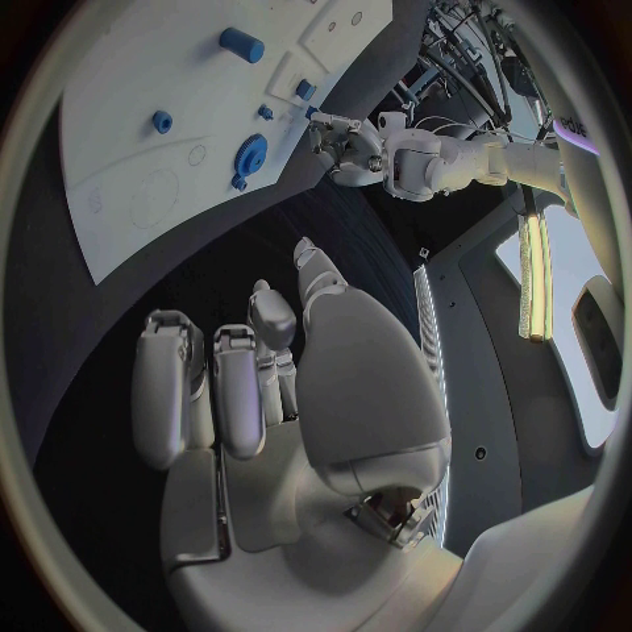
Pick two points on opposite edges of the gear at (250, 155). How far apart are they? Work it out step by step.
Actual span ~ 5.8 cm
Endpoints: (241, 175), (261, 135)
Apparent span = sqrt((261 - 241)**2 + (175 - 135)**2) = 45 px
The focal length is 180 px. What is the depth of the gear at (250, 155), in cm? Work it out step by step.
Distance = focal length * actual span / apparent span = 180 * 5.8 / 45 = 23.2 cm
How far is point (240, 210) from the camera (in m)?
0.358
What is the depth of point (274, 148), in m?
0.269
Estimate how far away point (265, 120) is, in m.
0.191
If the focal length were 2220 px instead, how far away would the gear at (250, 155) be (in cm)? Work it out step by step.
Distance = focal length * actual span / apparent span = 2220 * 5.8 / 45 = 286.1 cm
